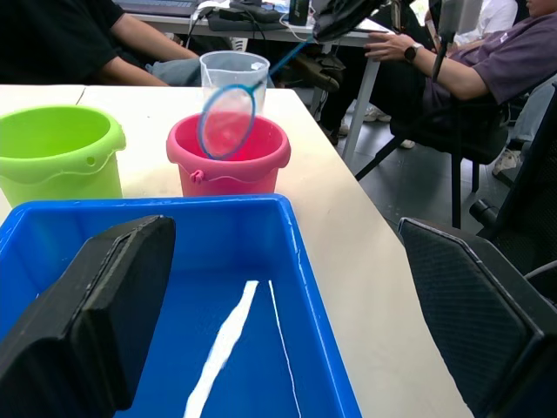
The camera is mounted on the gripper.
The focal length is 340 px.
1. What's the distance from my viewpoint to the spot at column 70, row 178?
Approx. 26.4cm.
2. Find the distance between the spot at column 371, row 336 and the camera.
Approx. 24.5cm.
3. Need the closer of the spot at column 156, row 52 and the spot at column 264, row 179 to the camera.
The spot at column 264, row 179.
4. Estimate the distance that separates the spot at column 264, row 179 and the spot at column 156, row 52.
Approx. 90.9cm.
